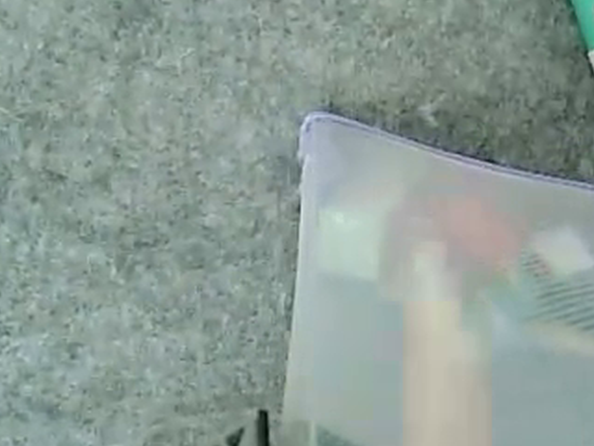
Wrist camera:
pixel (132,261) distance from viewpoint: 25 cm
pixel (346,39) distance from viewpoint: 25 cm
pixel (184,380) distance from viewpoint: 25 cm
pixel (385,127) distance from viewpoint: 25 cm
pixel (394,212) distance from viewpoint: 23 cm
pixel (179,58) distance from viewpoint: 25 cm
